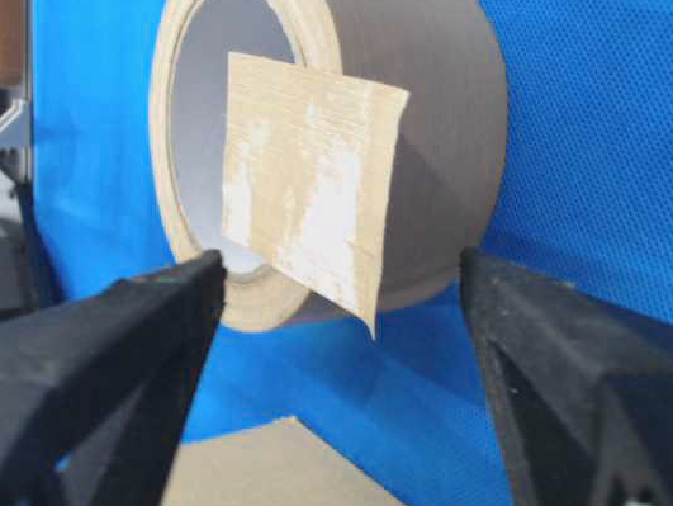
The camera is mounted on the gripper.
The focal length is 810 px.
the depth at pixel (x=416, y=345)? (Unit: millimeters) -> About 225 mm.
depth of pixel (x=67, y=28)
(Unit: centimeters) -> About 44.0 cm.
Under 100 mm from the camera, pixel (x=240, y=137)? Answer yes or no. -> No.
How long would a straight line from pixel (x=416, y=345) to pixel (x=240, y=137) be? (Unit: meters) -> About 0.076 m.
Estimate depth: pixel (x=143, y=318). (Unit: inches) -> About 4.1 in.
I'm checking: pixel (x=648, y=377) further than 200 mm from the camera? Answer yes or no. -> No.
